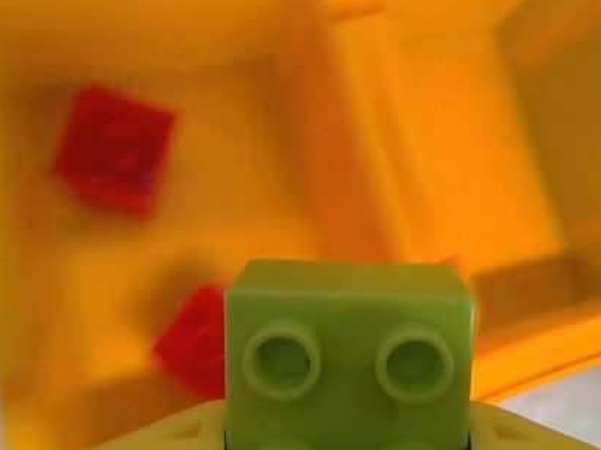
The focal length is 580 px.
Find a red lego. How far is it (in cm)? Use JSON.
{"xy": [112, 148], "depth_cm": 19.4}
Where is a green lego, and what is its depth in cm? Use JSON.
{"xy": [349, 357], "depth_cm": 7.2}
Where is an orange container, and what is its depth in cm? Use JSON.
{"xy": [437, 86], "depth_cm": 28.1}
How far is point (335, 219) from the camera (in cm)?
22.3
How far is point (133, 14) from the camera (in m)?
0.200
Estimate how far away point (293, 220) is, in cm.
24.7
